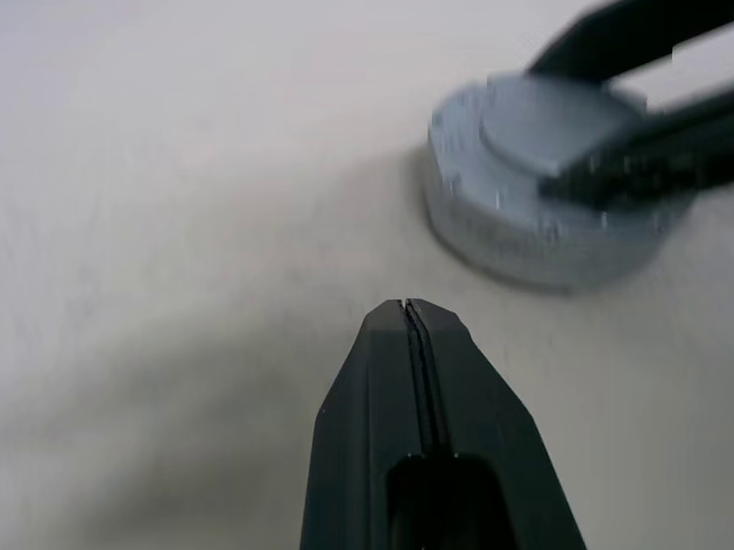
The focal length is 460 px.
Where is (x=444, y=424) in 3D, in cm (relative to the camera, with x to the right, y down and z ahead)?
(1.0, 2.0, 6.1)

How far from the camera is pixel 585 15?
0.165 metres

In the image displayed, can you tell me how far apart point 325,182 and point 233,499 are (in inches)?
4.66

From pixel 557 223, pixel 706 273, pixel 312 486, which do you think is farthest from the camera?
pixel 706 273

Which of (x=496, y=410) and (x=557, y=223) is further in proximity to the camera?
(x=557, y=223)

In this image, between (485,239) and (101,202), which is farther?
(101,202)

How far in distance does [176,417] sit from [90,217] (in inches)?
3.61

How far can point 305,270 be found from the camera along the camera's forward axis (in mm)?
152

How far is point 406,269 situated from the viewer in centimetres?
15.3

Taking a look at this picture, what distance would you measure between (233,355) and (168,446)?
2.9 centimetres

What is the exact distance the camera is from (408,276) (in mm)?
152

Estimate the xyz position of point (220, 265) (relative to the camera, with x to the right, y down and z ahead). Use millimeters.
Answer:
(-49, -3, 152)

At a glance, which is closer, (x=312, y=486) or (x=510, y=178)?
(x=312, y=486)

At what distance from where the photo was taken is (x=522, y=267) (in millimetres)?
147

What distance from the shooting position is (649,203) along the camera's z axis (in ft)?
0.442

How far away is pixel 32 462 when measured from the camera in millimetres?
109

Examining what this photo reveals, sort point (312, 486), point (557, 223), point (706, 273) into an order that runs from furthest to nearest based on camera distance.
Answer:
point (706, 273), point (557, 223), point (312, 486)

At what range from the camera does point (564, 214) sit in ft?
0.449

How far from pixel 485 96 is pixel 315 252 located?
8.7 centimetres

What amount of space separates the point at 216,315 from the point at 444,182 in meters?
0.083

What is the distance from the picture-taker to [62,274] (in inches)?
5.81

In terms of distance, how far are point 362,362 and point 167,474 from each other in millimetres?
68

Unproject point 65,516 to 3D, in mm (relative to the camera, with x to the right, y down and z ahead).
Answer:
(-68, 55, 101)
